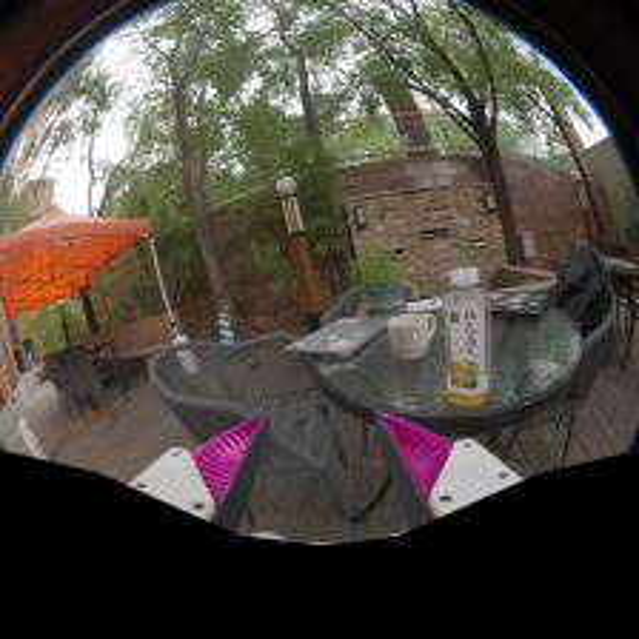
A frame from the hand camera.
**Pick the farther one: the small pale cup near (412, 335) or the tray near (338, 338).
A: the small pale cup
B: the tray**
B

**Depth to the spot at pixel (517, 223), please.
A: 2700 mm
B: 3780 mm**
A

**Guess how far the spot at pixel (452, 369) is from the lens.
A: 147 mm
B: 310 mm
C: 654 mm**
B

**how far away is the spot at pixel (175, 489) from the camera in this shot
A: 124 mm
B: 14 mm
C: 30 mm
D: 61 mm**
D

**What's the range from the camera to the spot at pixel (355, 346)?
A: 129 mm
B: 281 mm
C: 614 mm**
C

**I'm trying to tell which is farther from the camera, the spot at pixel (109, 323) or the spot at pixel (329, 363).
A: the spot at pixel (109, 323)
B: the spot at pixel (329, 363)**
A

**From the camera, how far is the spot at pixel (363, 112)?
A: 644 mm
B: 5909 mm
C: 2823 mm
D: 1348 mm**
C

